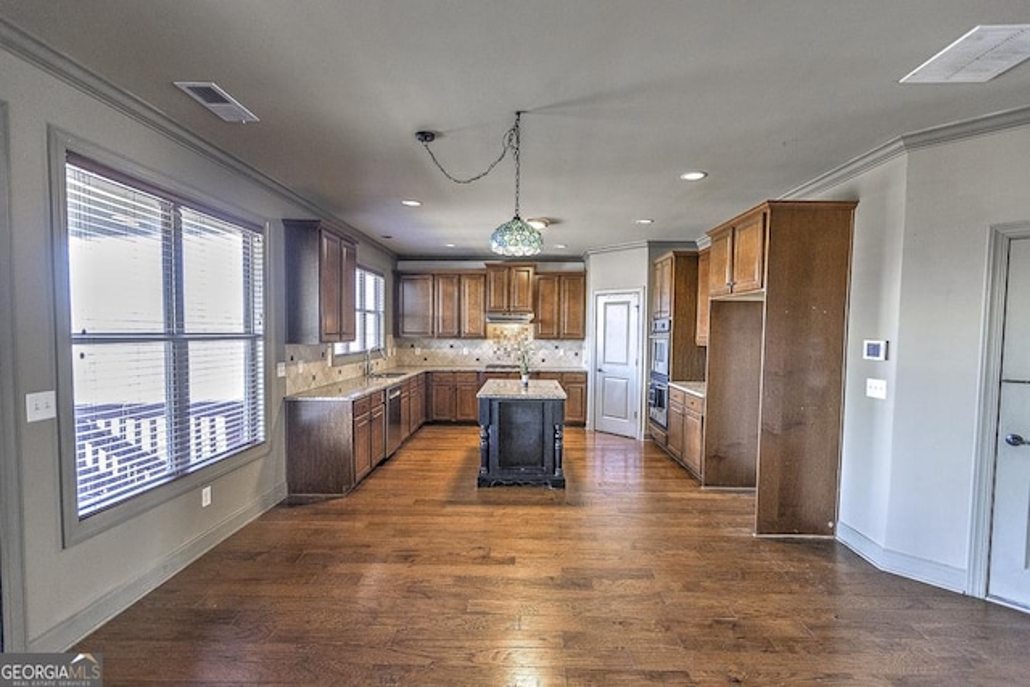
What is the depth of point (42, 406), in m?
2.076
